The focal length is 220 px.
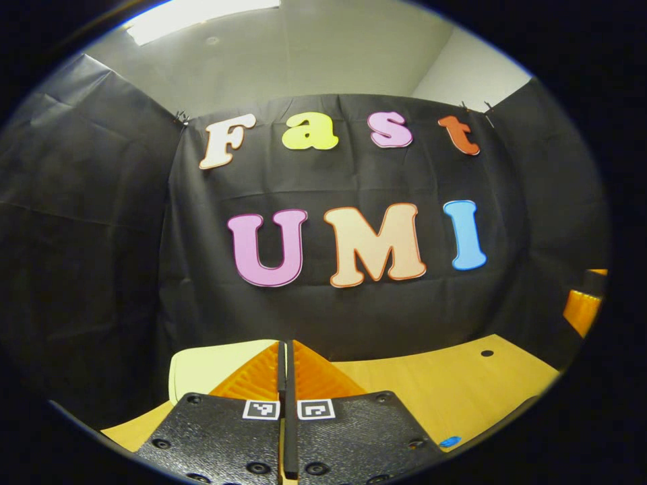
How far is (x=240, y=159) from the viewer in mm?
731

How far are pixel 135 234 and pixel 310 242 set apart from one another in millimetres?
622

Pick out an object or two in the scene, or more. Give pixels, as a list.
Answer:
- table [437,384]
- bin [208,366]

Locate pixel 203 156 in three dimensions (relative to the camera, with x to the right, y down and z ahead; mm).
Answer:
(-508, -435, 749)

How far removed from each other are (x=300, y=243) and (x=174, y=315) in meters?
0.623

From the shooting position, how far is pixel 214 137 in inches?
30.05

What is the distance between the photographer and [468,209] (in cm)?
63.9

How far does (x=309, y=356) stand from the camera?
0.116 meters

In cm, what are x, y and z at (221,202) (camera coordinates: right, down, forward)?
(-36.9, -17.0, 70.2)

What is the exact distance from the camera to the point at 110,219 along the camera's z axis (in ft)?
1.318

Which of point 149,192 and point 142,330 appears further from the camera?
point 149,192

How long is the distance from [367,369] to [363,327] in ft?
0.535

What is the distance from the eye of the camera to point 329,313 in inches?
25.61

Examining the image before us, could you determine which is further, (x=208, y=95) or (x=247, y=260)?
(x=208, y=95)

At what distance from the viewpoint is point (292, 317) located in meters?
0.658

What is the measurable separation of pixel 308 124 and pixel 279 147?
17.9 centimetres

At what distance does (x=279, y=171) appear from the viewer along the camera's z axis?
714mm
